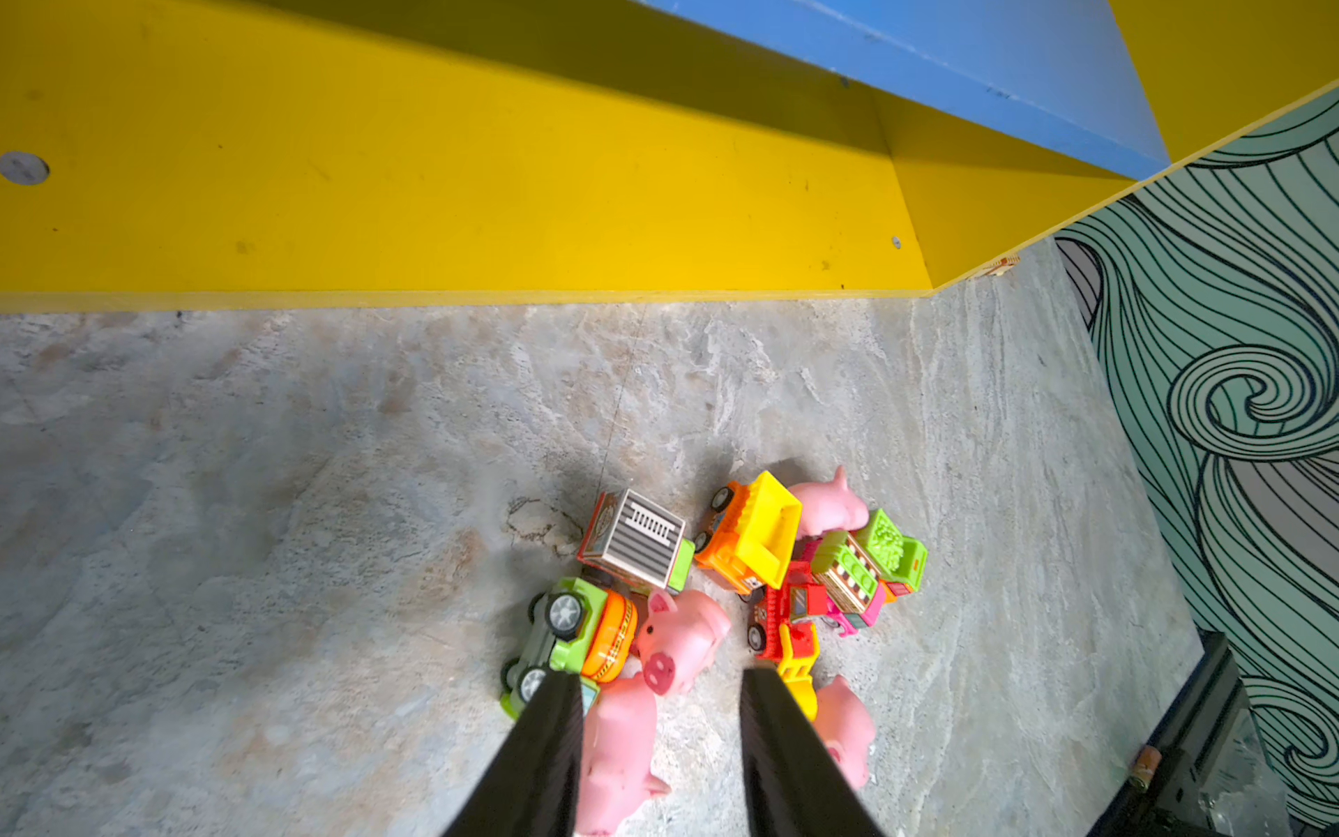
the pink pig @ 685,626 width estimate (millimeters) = 30
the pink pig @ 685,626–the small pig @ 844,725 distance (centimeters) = 9.7
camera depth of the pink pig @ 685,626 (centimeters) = 18.0
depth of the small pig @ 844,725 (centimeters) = 21.2
